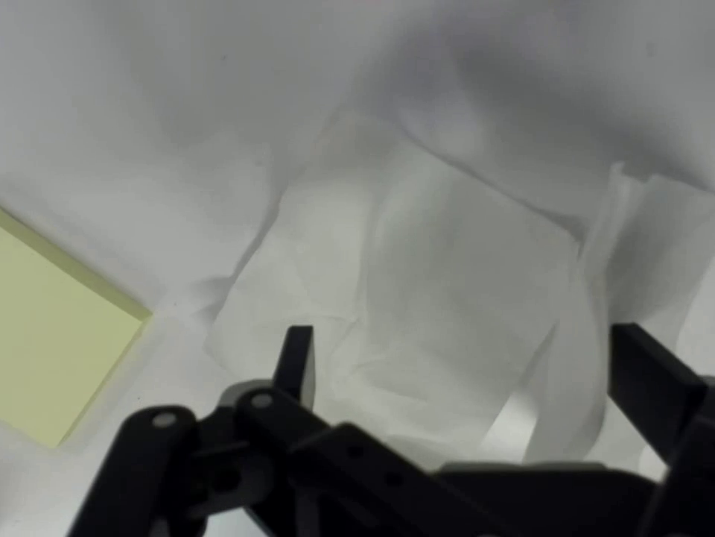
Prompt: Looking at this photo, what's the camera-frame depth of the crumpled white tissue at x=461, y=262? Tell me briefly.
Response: It's roughly 0.214 m from the lens.

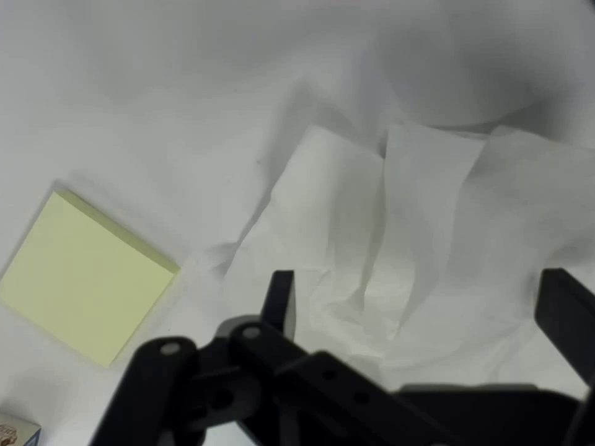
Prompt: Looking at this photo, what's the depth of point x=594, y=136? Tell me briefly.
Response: It's roughly 0.222 m from the lens.

